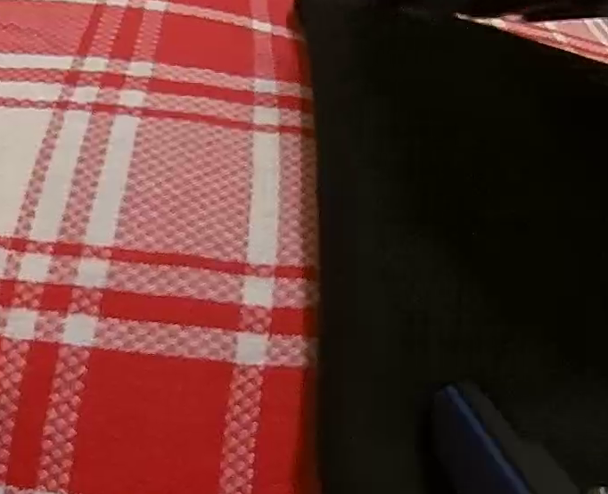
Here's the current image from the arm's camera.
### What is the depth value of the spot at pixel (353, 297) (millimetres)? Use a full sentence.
The estimated depth of the spot at pixel (353, 297) from the camera is 128 millimeters.

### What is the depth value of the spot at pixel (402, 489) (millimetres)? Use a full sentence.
The estimated depth of the spot at pixel (402, 489) from the camera is 105 millimeters.

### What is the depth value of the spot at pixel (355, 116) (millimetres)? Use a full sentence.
The estimated depth of the spot at pixel (355, 116) from the camera is 157 millimeters.

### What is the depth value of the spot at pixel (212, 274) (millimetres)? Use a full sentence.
The estimated depth of the spot at pixel (212, 274) from the camera is 132 millimeters.

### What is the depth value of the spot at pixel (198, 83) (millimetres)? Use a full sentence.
The estimated depth of the spot at pixel (198, 83) from the camera is 163 millimeters.

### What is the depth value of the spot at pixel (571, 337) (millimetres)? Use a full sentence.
The estimated depth of the spot at pixel (571, 337) from the camera is 126 millimeters.

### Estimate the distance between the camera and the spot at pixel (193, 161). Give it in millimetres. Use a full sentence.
The range from the camera to the spot at pixel (193, 161) is 146 millimeters.

